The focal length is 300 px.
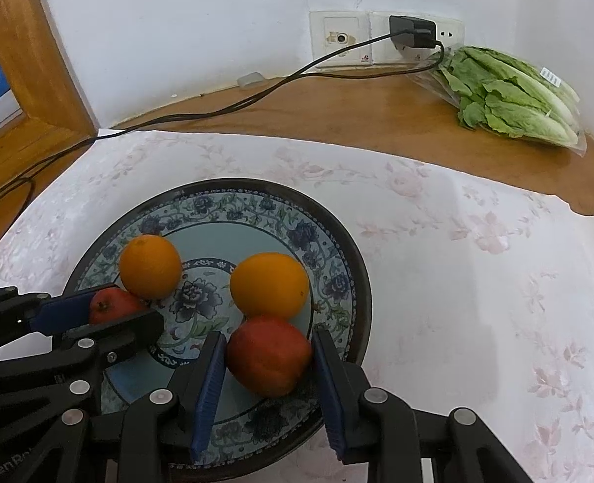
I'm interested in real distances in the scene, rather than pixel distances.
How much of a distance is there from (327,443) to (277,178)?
0.182 metres

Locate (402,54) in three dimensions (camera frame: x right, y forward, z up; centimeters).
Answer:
(16.8, 38.4, 28.9)

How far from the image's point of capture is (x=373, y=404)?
2.77 inches

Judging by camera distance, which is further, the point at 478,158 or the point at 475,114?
the point at 475,114

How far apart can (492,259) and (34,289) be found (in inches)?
13.01

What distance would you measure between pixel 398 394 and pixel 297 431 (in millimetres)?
50

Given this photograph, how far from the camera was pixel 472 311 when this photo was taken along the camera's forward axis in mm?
141

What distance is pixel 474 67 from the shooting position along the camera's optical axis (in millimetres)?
270

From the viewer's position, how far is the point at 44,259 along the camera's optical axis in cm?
19.0

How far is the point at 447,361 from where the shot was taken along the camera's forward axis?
126 mm

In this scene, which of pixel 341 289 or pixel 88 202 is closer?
pixel 341 289

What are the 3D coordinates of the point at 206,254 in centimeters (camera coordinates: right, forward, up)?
(-5.3, 17.3, -0.7)

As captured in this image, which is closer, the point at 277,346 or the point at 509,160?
the point at 277,346

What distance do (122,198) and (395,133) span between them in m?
0.255

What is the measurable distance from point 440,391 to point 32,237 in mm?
346

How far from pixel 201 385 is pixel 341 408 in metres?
0.041

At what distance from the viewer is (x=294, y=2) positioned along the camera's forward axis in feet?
1.023

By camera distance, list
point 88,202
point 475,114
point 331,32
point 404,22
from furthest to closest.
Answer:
point 331,32
point 404,22
point 475,114
point 88,202

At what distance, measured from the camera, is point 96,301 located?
4.81 inches

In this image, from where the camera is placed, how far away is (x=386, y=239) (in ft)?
0.583

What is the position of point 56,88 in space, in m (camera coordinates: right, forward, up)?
(-0.318, 0.274, 0.219)

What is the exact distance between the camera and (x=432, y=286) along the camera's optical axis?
0.154m

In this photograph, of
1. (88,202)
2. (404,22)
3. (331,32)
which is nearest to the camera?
(88,202)
